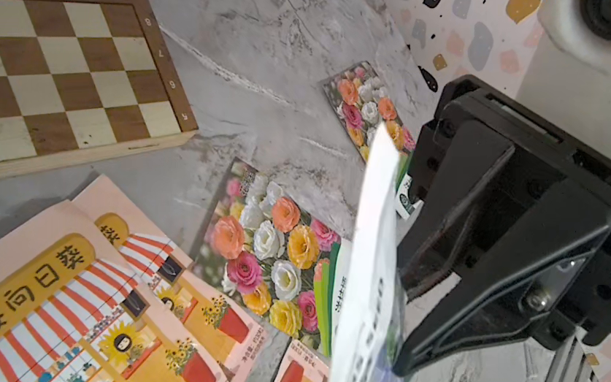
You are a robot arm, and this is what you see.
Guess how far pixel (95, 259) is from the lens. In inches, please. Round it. 13 inches
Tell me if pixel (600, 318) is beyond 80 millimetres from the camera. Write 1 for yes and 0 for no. 1
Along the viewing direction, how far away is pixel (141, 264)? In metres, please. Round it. 0.36 metres
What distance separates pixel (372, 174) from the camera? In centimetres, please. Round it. 9 centimetres
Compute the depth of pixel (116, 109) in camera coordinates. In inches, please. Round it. 14 inches
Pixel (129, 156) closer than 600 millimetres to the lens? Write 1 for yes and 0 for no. 1
